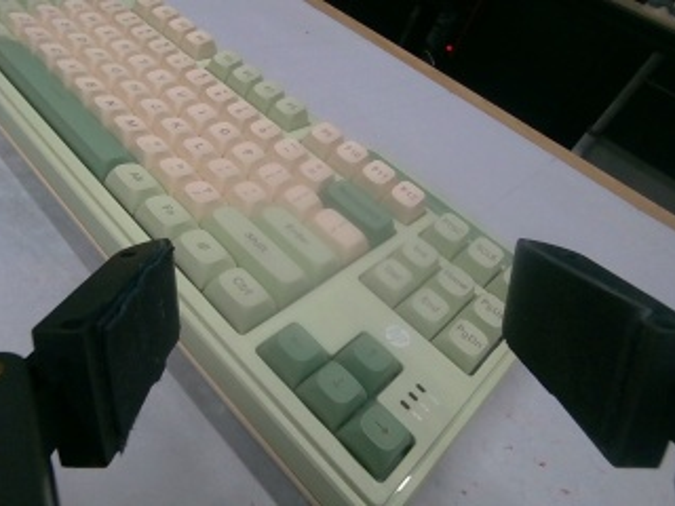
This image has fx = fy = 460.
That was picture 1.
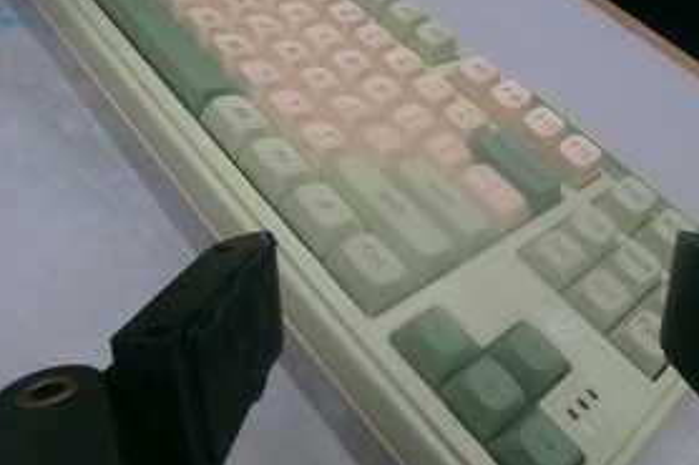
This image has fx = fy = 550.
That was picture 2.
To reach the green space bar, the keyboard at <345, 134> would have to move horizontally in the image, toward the left.
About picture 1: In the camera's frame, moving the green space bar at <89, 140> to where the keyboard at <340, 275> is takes 4.3 inches right, 2.3 inches down and 0.4 inches back.
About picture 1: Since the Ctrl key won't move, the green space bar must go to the right in the image to meet it.
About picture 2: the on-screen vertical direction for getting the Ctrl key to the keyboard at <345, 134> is up
